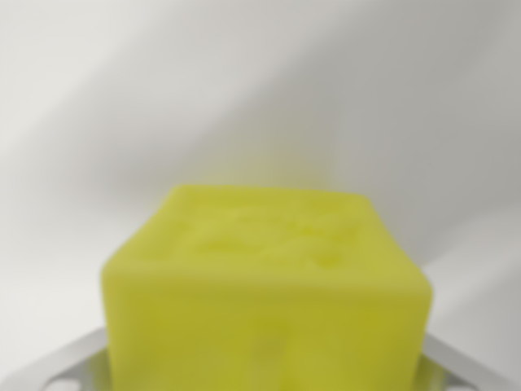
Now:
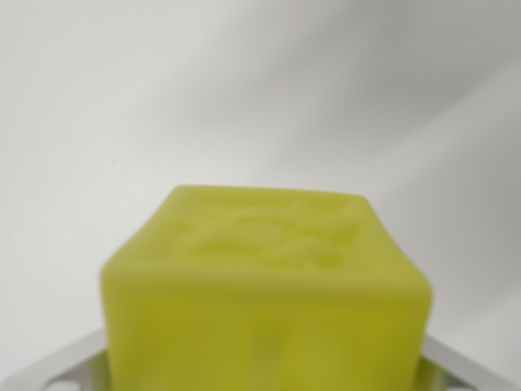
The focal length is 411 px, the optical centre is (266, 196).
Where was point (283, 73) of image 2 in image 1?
[297, 78]
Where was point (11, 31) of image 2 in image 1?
out of view
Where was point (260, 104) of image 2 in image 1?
[250, 141]
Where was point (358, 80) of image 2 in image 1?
[451, 91]
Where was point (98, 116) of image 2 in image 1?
out of view
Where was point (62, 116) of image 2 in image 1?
out of view
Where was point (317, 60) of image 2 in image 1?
[368, 51]
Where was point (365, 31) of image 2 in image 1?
out of view
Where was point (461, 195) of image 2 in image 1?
out of view
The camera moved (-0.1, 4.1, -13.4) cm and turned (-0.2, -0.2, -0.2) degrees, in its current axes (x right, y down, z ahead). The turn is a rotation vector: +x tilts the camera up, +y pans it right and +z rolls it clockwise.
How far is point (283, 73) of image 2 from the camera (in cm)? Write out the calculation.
In image 1: (297, 78)
Lens distortion: small
With the camera's turn undone = (297, 78) rotated by (0.2, 0.2, 0.2) degrees = (299, 77)
Parallax in x = 299 - 283 = 16 px
Pixels from centre = 299 - 266 = 33 px
Depth = (focal length · move right - pixels from centre · move ahead) / parallax = (411 · (-0.1) - 33 · (-13.4)) / 16 = (-41.1 - (-442.2)) / 16 = 401.1 / 16 = 25.1 cm
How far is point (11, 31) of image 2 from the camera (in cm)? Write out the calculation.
In image 1: out of view, so can't triangulate
Depth by eye ≈ 25.2 cm
